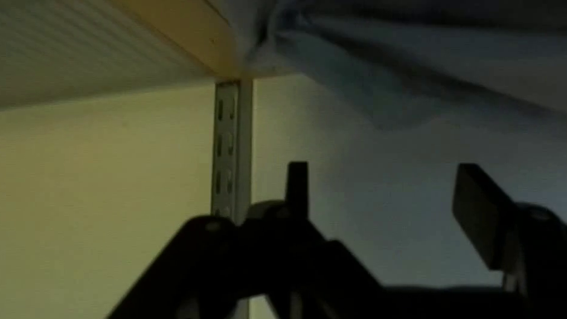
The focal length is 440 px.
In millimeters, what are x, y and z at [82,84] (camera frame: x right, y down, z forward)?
(-178, -67, 397)

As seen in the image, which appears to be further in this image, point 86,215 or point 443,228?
point 86,215

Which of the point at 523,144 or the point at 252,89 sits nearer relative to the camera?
the point at 523,144

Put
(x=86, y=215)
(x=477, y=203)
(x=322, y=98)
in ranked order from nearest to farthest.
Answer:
(x=477, y=203) < (x=322, y=98) < (x=86, y=215)

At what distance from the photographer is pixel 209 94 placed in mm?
396

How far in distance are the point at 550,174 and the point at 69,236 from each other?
412mm

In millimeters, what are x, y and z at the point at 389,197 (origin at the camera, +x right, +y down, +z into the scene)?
(82, 29, 341)

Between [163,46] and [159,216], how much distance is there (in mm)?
157

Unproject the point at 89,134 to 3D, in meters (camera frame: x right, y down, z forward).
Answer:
(-0.187, -0.025, 0.435)

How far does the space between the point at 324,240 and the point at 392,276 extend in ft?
0.810

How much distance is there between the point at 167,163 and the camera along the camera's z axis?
1.320 ft

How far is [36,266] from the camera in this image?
0.435 metres

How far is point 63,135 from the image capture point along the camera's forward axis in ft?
1.462

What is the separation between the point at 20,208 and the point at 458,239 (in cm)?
40.9

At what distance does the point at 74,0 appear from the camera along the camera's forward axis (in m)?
0.254

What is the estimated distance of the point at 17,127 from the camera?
0.468m

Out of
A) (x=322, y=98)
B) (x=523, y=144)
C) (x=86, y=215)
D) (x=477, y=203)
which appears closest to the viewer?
(x=477, y=203)

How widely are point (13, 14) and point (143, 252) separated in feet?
0.710

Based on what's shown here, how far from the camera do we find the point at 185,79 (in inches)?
14.95

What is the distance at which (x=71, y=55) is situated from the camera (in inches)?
13.05

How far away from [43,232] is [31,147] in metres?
0.090

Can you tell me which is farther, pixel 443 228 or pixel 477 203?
pixel 443 228

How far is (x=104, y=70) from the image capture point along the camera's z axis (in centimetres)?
36.3
